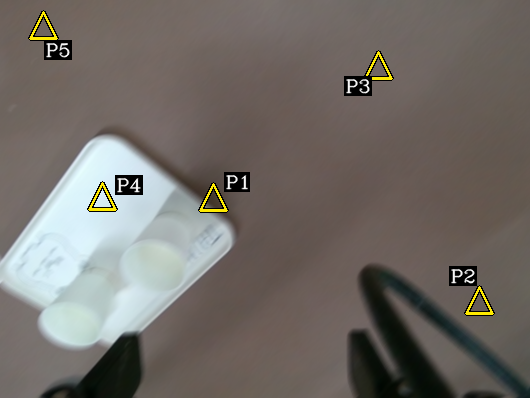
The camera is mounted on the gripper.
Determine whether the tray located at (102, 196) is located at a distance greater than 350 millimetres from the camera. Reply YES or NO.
YES
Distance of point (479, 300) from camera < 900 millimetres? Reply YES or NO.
YES
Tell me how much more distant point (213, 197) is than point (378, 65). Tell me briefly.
Compared with point (378, 65), point (213, 197) is farther from the lens by 71 millimetres.
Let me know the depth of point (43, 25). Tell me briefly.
The range from the camera to point (43, 25) is 367 millimetres.
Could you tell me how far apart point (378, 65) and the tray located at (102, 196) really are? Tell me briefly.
The direct distance between point (378, 65) and the tray located at (102, 196) works out to 367 millimetres.
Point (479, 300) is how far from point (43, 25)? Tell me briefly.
Point (43, 25) and point (479, 300) sit about 675 millimetres from each other.
